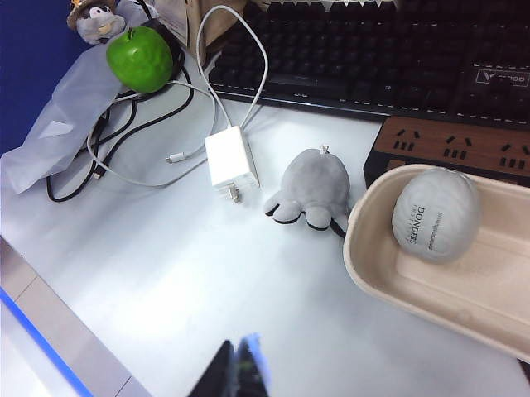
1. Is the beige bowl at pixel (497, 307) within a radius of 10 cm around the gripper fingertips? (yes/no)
No.
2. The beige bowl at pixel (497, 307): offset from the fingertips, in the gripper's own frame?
Right by 17.4 cm, down by 13.4 cm, forward by 13.7 cm.
